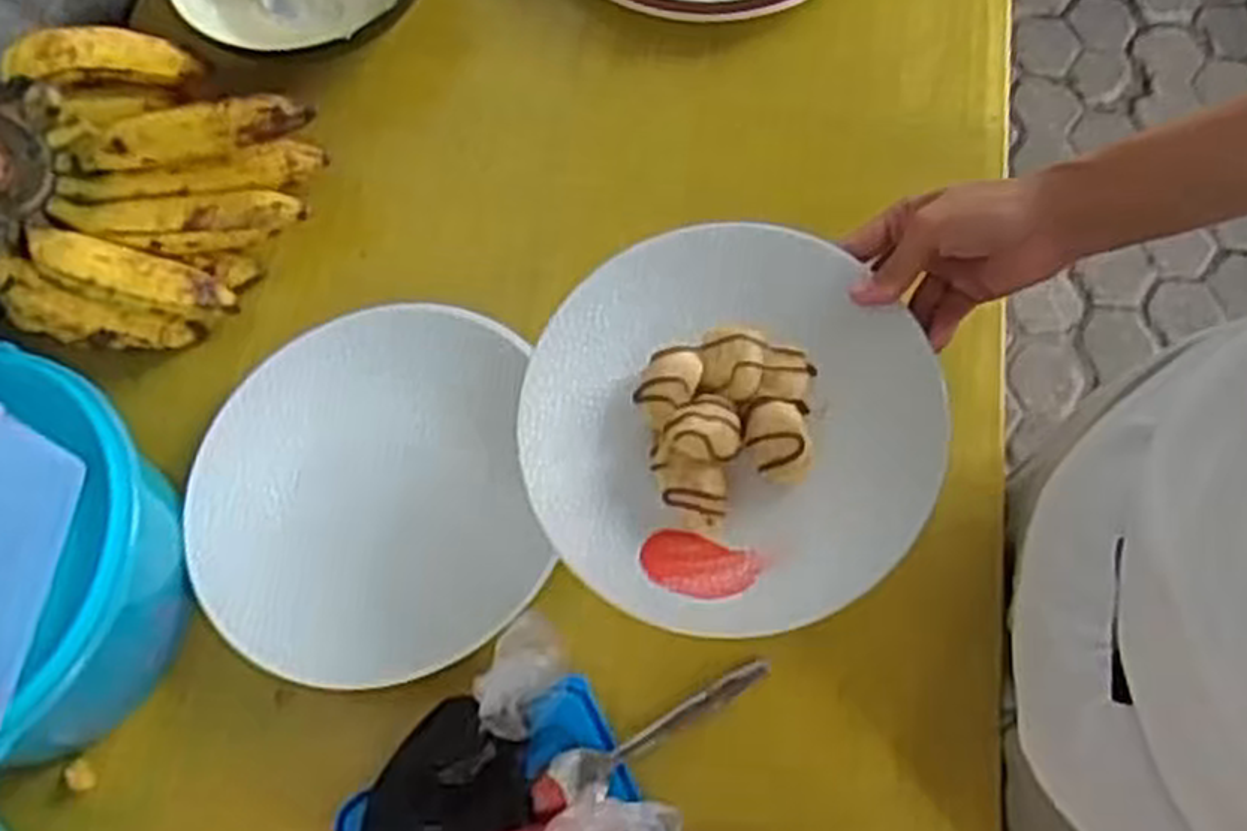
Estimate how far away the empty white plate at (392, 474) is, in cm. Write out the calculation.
Edge pixels: (368, 309), (368, 692)
Real size ~ 20.8 cm
Size in pixels = 692 - 309 = 383 px
Focal length ~ 1180 px
Depth = focal length * real size / size in pixels = 1180 * 20.8 / 383 = 64.1 cm
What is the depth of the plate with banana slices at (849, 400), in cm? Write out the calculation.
Edge pixels: (517, 430), (950, 430)
Real size ~ 20.9 cm
Size in pixels = 950 - 517 = 433 px
Depth = focal length * real size / size in pixels = 1180 * 20.9 / 433 = 57.0 cm
